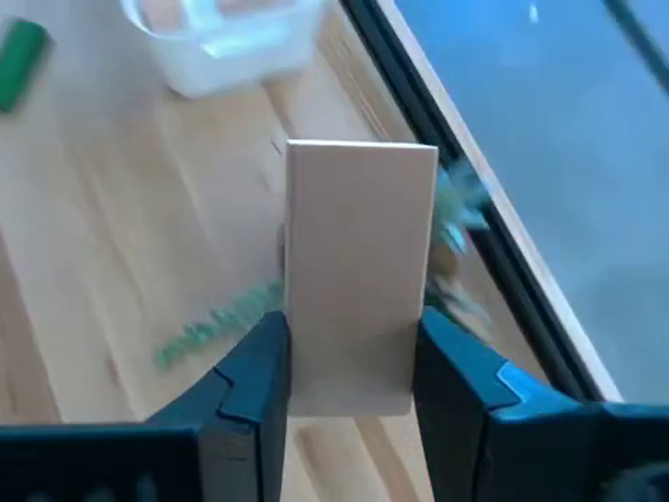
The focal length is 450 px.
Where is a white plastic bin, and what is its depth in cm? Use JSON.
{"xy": [223, 53], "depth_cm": 32.1}
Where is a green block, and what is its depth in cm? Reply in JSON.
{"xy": [6, 82], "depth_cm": 34.4}
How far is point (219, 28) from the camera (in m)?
0.297
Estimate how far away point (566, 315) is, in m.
0.337
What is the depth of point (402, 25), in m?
0.383
